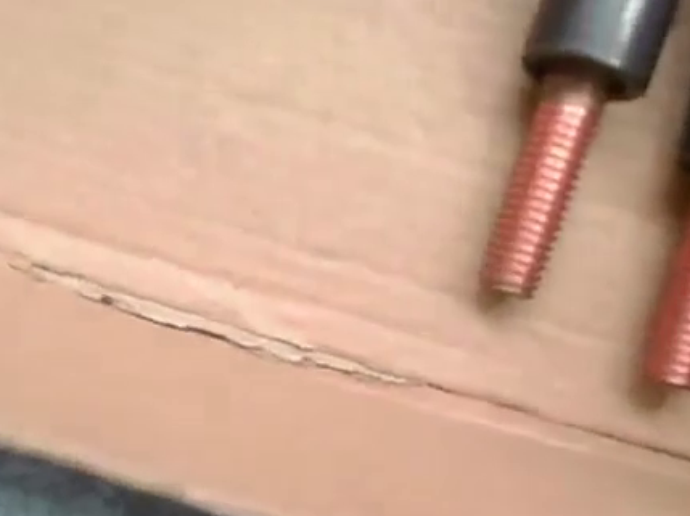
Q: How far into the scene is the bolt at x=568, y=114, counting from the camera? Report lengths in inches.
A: 3.9 inches
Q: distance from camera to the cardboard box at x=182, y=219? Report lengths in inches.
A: 4.5 inches
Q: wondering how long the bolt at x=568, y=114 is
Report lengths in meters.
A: 0.031 meters
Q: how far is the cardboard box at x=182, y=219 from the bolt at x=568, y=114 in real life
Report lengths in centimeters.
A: 5.9 centimeters
